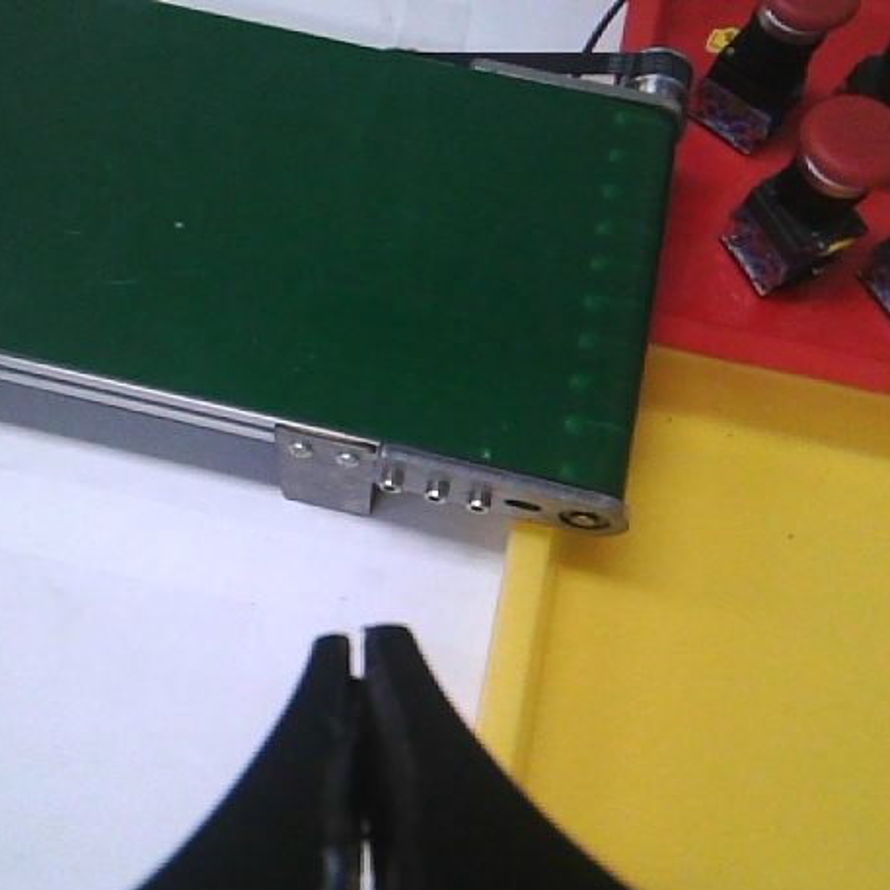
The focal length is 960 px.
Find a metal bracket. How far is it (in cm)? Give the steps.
Position in the image: (328, 468)
Endpoints: (280, 459), (375, 480)
Size in pixels = sqrt((375 - 280)^2 + (480 - 459)^2) = 97 px
Actual size: about 3.4 cm
Distance = focal length * actual size / size in pixels = 960 * 3.4 / 97 = 33.6 cm
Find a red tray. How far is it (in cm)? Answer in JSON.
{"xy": [824, 330], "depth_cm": 39.0}
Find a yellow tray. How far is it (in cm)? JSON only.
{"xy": [735, 690], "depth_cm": 33.9}
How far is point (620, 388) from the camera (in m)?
0.306
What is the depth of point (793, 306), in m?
0.394
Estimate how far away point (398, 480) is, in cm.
30.3
